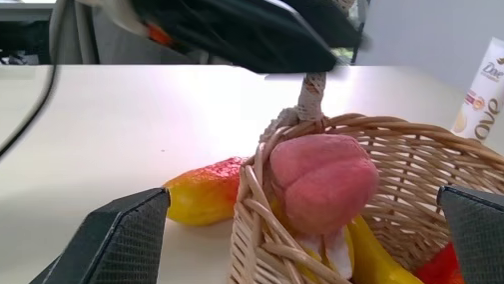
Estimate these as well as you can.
Estimate the peach @ x=321, y=182's real width, not how big it looks in the image. Report lengths in centimeters. Round it. approximately 7 centimeters
